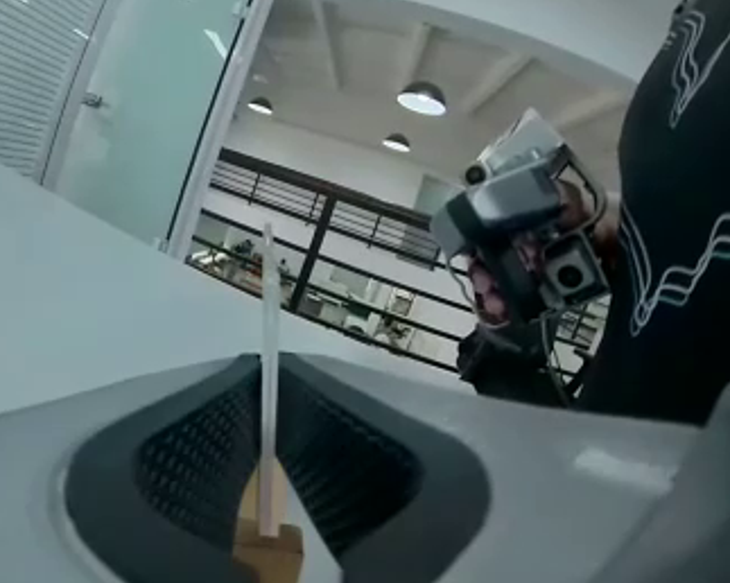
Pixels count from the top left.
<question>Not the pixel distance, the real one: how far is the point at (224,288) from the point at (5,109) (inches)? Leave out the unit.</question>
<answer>29.8</answer>
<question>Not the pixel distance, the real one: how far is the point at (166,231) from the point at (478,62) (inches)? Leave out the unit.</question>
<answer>177.9</answer>
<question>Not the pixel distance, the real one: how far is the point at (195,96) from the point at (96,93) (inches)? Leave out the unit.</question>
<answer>26.6</answer>
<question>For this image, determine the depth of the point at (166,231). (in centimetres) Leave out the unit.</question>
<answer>161.1</answer>
